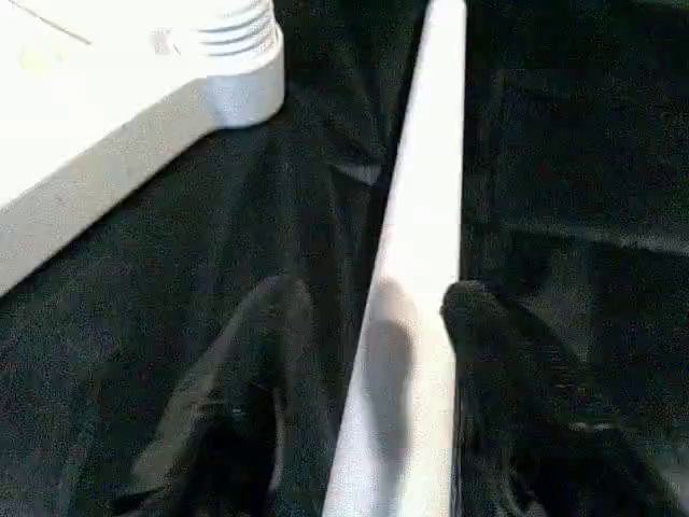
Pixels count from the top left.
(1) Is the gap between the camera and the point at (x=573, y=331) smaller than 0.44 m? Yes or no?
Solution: yes
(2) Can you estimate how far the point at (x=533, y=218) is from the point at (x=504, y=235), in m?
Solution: 0.021 m
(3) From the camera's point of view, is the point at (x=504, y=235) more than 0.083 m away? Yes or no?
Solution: yes
